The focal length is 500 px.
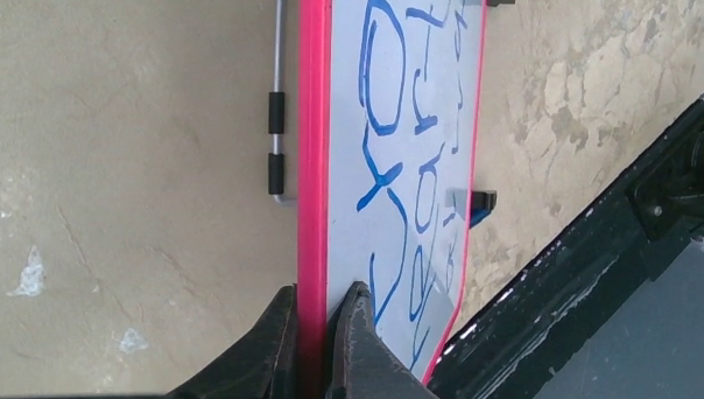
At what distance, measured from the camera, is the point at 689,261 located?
529mm

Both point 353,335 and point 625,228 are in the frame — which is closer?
point 353,335

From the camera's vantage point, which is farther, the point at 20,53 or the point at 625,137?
the point at 625,137

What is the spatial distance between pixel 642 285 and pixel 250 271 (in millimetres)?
402

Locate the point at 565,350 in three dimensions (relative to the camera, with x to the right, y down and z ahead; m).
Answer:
(0.203, 0.144, 0.471)

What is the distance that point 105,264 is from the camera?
297 millimetres

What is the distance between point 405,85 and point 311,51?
0.214ft

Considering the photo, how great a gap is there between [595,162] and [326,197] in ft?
1.333

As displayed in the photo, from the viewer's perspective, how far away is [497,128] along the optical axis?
40.1 centimetres

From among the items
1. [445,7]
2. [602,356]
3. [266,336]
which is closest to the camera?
[266,336]

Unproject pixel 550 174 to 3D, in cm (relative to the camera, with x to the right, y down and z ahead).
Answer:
(17.1, -2.1, 43.4)

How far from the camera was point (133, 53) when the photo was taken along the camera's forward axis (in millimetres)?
284

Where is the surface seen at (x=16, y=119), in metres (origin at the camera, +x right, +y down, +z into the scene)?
(-0.180, -0.043, 0.267)

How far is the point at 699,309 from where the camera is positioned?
21.78 inches

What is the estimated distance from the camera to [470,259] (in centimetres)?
41.3

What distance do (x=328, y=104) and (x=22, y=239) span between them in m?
0.247

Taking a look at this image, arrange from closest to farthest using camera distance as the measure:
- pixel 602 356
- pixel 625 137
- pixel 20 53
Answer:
1. pixel 20 53
2. pixel 625 137
3. pixel 602 356

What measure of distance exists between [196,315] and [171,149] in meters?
0.109

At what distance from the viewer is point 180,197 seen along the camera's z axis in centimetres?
30.9

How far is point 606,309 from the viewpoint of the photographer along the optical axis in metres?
0.486

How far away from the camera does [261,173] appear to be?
328mm

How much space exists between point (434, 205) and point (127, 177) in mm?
185

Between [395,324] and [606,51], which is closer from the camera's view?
[395,324]
